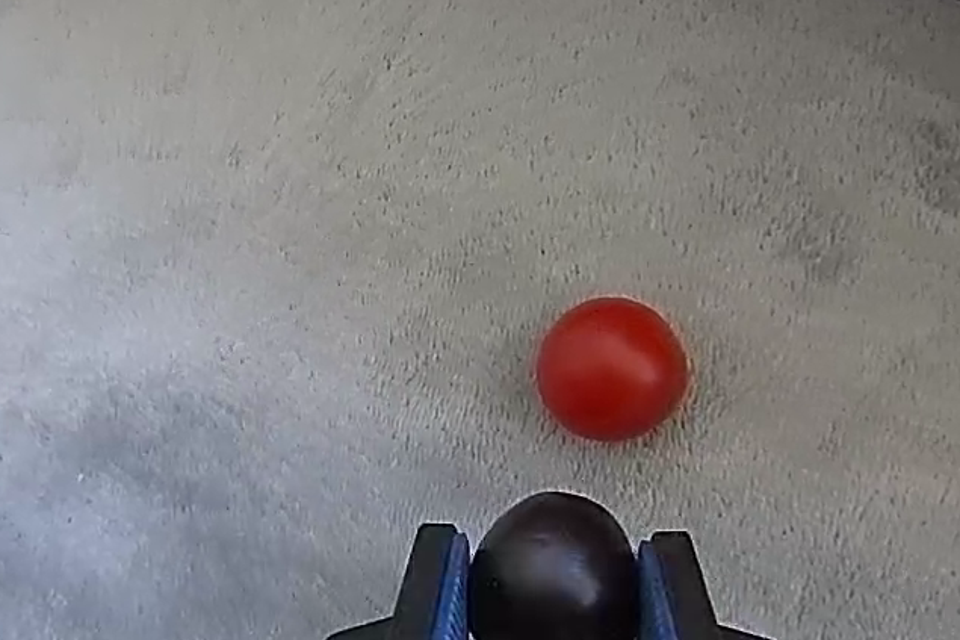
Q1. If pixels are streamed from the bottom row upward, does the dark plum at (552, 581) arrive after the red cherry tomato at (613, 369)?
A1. No.

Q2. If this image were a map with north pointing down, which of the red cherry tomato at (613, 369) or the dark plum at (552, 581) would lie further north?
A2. The dark plum.

